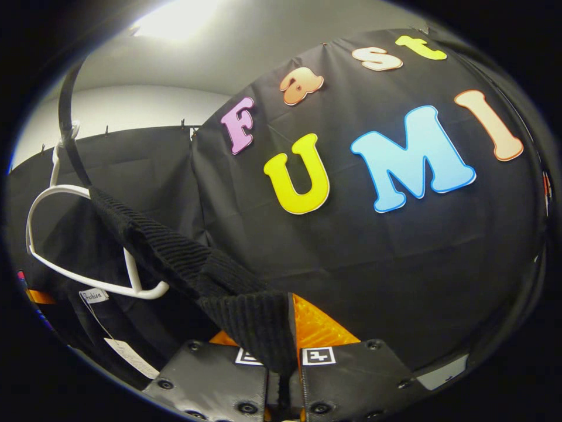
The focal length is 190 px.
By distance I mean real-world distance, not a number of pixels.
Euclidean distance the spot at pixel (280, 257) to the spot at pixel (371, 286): 15.1 in
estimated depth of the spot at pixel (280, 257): 29.7 in
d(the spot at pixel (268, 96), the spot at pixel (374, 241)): 35.3 in
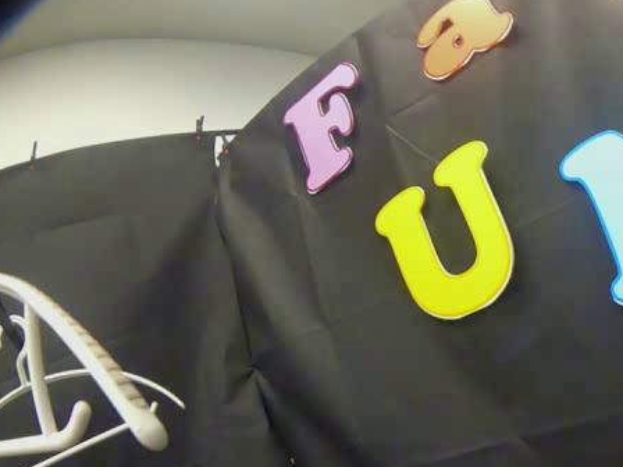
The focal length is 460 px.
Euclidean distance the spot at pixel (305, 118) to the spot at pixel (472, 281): 28.7 in
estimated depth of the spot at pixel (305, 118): 47.3 in
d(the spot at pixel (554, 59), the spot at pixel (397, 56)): 16.3 in
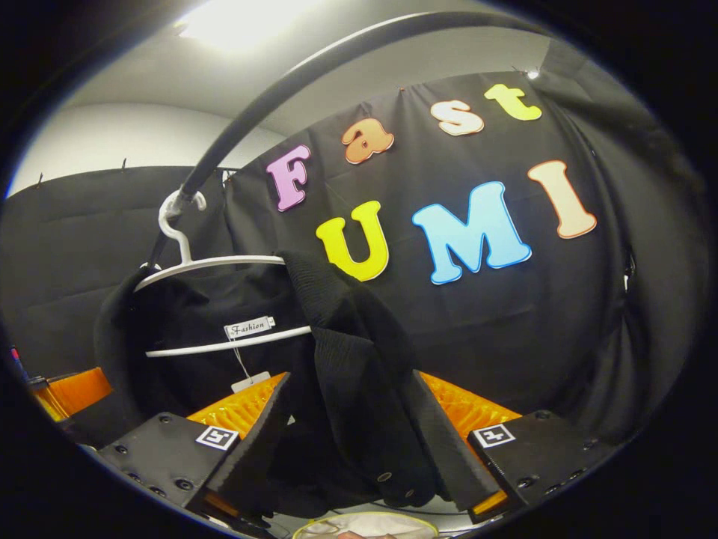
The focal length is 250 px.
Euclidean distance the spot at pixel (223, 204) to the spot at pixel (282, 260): 49.6 in
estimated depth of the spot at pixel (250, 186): 45.3 in
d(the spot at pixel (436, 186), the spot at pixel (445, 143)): 8.3 in
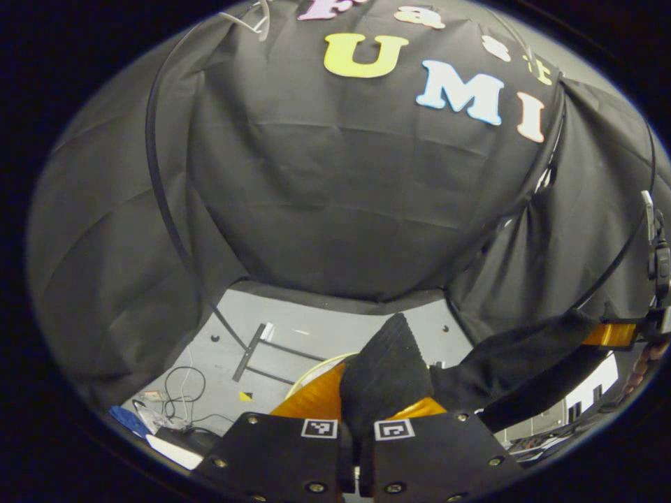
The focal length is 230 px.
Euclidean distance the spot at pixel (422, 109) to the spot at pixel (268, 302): 45.2 in
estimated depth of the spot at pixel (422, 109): 24.2 in
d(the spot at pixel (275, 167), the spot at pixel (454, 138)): 27.2 in
